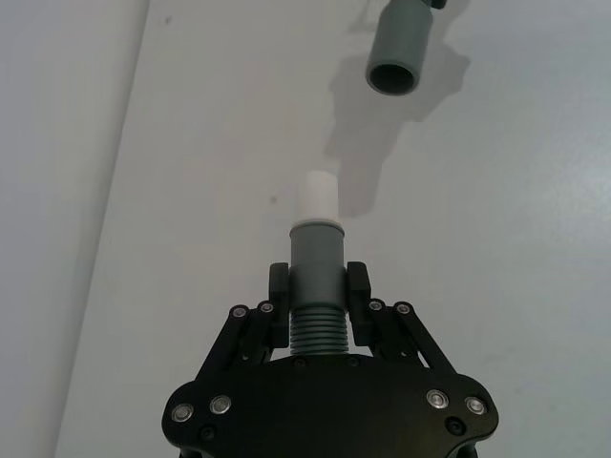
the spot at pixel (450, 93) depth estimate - 26.6 cm
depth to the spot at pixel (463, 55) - 27.8 cm
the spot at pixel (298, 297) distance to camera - 14.5 cm
